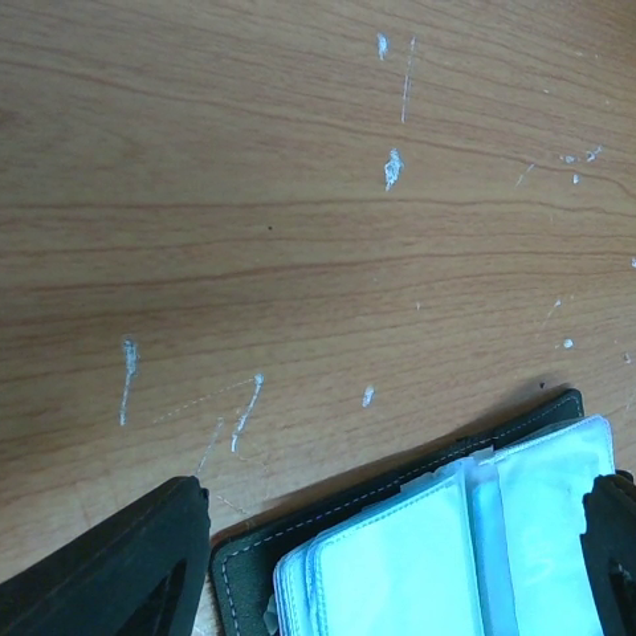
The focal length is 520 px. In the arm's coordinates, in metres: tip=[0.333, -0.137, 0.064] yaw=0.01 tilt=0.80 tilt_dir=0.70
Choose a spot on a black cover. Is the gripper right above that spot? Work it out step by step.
Black cover: at (245, 559)
Where the gripper would land: (269, 459)
Offset right in the picture: about -0.007 m
Offset up in the picture: about -0.024 m
Picture right, in the arm's axes = (cos(yaw), sin(yaw)) = (cos(0.01), sin(0.01)) = (1.000, 0.010)
Picture up, in the arm's axes = (-sin(yaw), cos(yaw)) = (-0.010, 1.000)
Move = offset right * picture right + offset up * picture up = -0.007 * (1.000, 0.010) + (-0.024) * (-0.010, 1.000) = (-0.007, -0.024) m
Target = tip + move = (0.333, -0.137) + (-0.007, -0.024) = (0.326, -0.161) m
Length of the move = sqrt((-0.007)^2 + (-0.024)^2) = 0.025 m
Lined up (within 0.02 m)? 0.025 >= 0.02, so no
